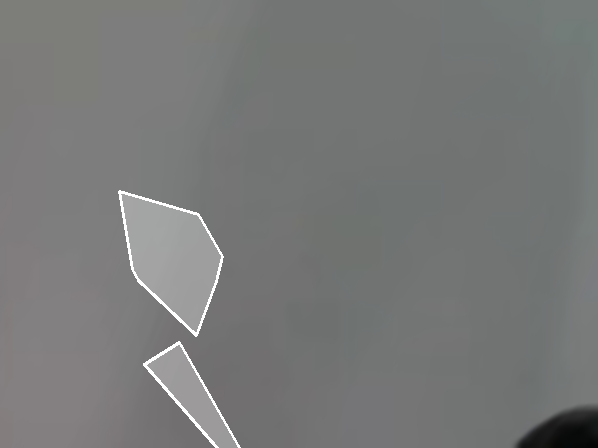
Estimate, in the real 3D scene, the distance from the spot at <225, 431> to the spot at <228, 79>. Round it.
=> 0.19 m
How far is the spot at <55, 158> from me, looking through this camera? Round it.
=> 0.40 m
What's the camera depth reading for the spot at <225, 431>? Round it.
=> 0.46 m
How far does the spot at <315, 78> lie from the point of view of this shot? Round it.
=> 0.45 m
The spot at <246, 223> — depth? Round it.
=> 0.45 m
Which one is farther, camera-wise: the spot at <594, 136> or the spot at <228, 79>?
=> the spot at <594, 136>
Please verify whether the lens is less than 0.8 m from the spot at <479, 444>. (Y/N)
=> Y
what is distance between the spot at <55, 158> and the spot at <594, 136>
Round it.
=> 0.34 m
